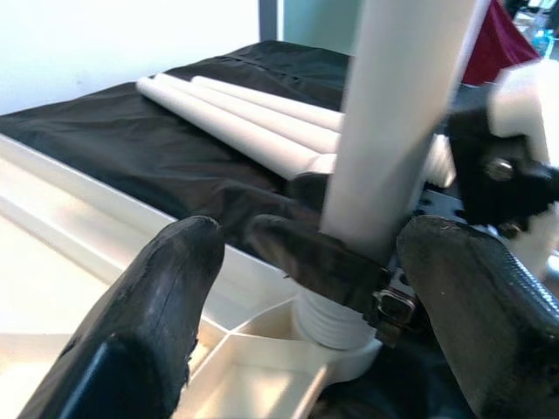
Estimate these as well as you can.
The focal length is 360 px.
the point at x=447, y=236 compared to the leg located at x=392, y=131, nearer ... The point at x=447, y=236.
the point at x=20, y=68 compared to the point at x=395, y=58, nearer ... The point at x=395, y=58.
the point at x=221, y=44 compared to the point at x=298, y=180, nearer ... The point at x=298, y=180.
the point at x=359, y=254 compared to the point at x=225, y=385, nearer ... The point at x=359, y=254.
3D distance between the point at x=225, y=385 and the leg located at x=392, y=131 ... 0.137 metres.
